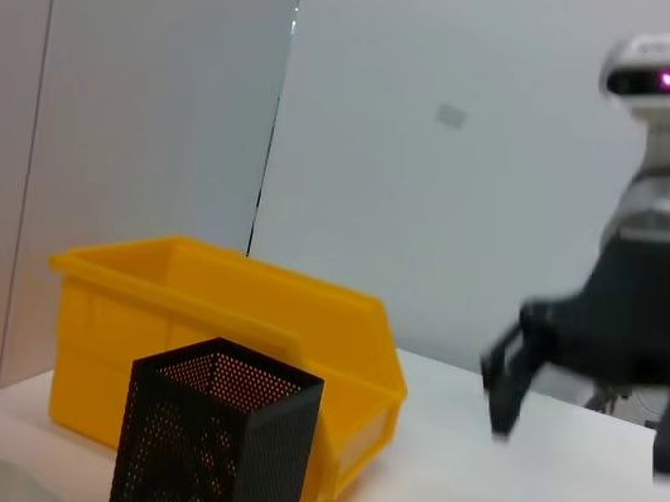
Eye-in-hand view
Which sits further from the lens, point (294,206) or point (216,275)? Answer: Farther: point (294,206)
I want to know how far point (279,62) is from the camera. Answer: Point (279,62) sits about 33.5 in away.
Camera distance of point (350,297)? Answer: I'd estimate 21.6 in.
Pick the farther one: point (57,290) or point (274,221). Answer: Probably point (274,221).
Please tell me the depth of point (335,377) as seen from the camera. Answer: About 21.8 in from the camera.
